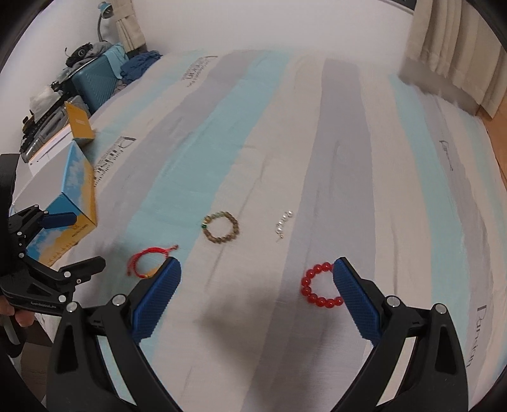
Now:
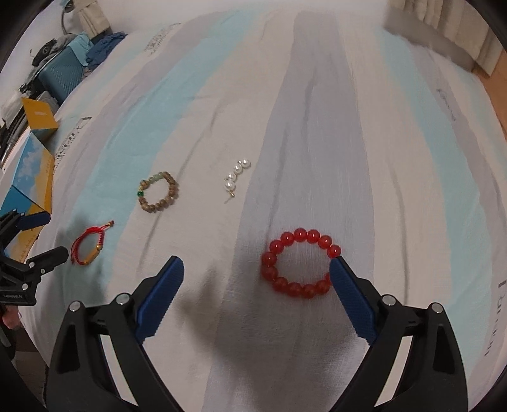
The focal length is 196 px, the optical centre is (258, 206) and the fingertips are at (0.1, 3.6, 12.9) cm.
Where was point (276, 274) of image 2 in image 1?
[310, 291]
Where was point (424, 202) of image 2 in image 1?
[415, 245]
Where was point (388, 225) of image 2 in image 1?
[385, 263]
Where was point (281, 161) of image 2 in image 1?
[314, 213]
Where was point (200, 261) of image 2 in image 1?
[258, 282]
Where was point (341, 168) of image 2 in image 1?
[356, 220]
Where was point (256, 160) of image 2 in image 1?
[297, 211]
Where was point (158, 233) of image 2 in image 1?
[223, 260]
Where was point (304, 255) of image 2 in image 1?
[328, 280]
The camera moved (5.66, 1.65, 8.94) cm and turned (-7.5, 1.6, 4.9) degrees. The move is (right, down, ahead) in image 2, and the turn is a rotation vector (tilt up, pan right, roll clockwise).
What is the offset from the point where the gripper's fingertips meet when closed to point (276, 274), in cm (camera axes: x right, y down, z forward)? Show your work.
In image 1: (310, 291)
Lens distortion: too large to triangulate
Depth by eye ≈ 16.9 cm
Right of the camera ≈ 1.6 cm
Down from the camera ≈ 6.1 cm
From the fingertips = (right, down, depth) − fingertips = (1.6, 6.1, 16.9) − (0.1, 3.6, 12.9) = (1.5, 2.5, 4.0) cm
Would the fingertips close on that exact spot? no
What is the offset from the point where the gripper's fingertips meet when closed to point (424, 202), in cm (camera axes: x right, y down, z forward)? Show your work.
In image 1: (415, 245)
Lens distortion: too large to triangulate
Depth by eye ≈ 19.2 cm
Right of the camera ≈ 22.4 cm
Down from the camera ≈ -0.6 cm
From the fingertips = (right, down, depth) − fingertips = (22.4, -0.6, 19.2) − (0.1, 3.6, 12.9) = (22.3, -4.2, 6.3) cm
Would the fingertips close on that exact spot? no
